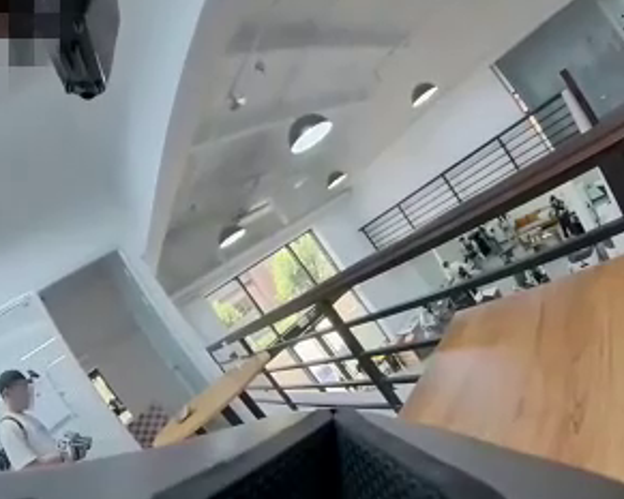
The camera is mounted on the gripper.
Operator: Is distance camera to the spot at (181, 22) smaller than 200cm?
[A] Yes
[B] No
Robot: [A] Yes
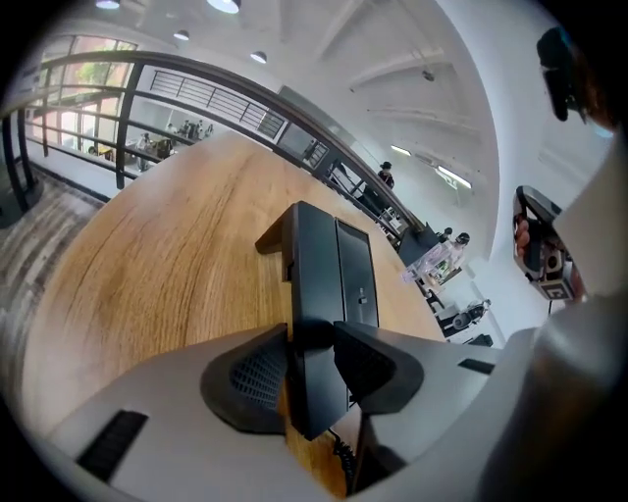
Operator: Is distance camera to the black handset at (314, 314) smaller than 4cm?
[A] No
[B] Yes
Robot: [A] No
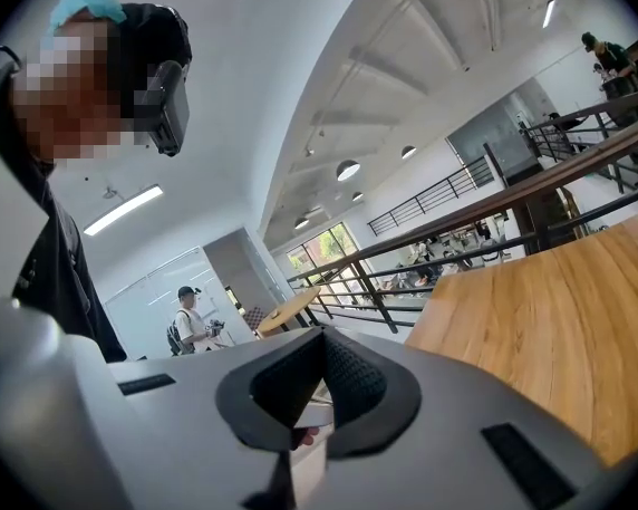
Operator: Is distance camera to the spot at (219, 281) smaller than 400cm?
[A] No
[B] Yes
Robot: [B] Yes
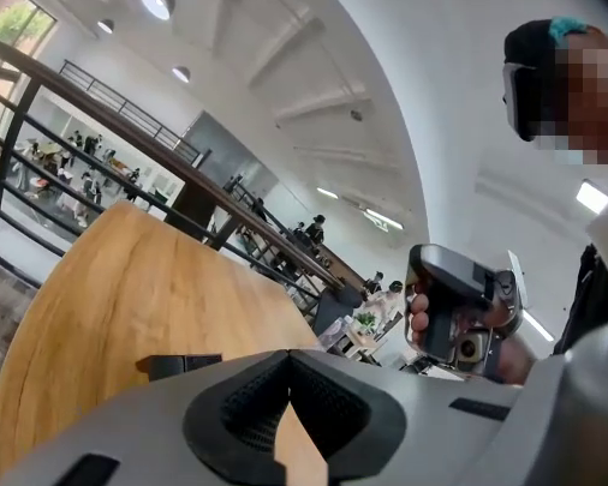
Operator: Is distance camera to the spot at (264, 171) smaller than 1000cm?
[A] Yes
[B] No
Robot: [A] Yes
